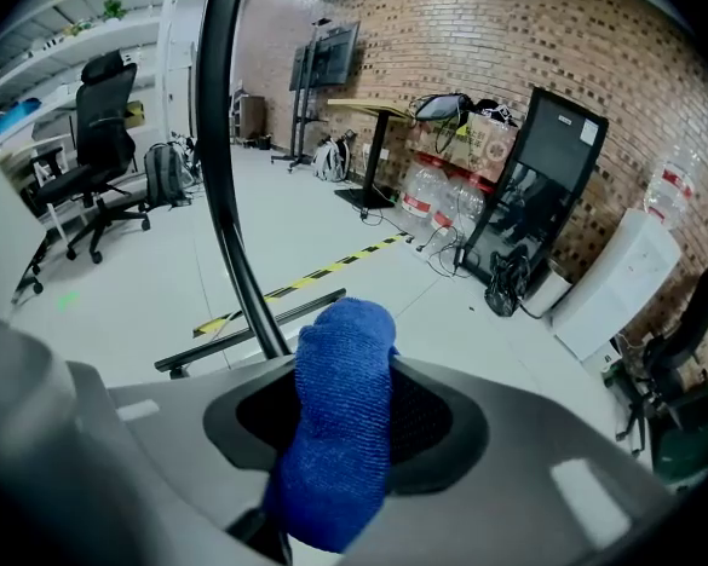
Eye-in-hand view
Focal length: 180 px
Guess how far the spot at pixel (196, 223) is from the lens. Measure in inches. It's roughly 30.0 inches from the lens.
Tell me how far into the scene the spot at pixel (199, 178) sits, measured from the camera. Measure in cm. Somewhere near 110.3 centimetres.
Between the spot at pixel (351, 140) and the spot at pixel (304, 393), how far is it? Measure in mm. Around 2000 millimetres.
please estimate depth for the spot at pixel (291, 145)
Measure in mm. The spot at pixel (291, 145) sits about 1662 millimetres away.
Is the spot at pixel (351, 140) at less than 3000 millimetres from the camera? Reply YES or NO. YES
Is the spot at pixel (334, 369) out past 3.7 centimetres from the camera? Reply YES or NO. YES
